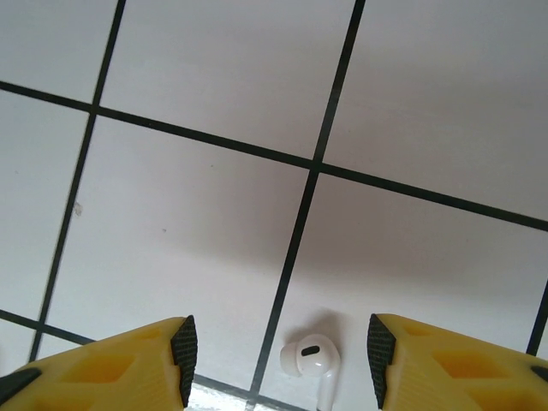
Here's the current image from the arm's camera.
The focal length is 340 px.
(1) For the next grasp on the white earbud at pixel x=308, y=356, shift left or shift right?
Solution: Right.
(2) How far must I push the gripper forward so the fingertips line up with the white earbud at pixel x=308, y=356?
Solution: 24 millimeters.
